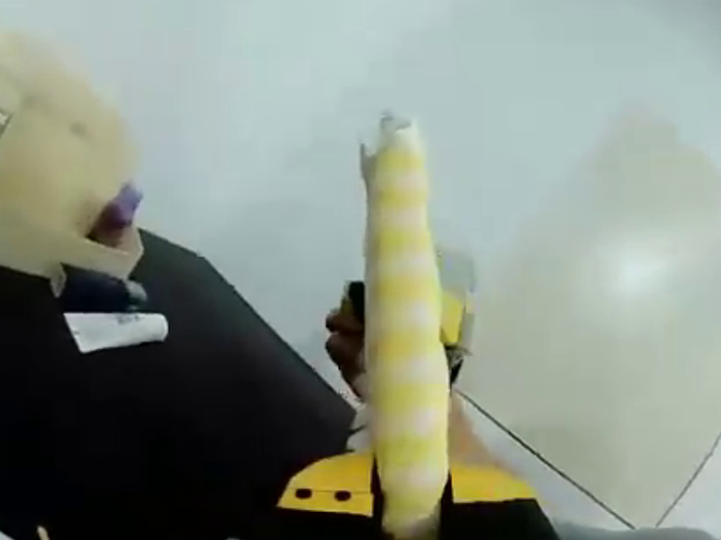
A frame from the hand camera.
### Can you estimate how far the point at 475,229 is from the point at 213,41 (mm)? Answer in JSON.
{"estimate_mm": 510}

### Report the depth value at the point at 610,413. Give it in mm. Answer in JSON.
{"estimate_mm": 494}

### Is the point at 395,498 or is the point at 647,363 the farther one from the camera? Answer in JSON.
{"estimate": "point at 647,363"}

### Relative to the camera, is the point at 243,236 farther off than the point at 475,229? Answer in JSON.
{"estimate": true}

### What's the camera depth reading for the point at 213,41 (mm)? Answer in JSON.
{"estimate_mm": 417}

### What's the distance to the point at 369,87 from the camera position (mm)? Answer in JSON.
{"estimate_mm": 711}

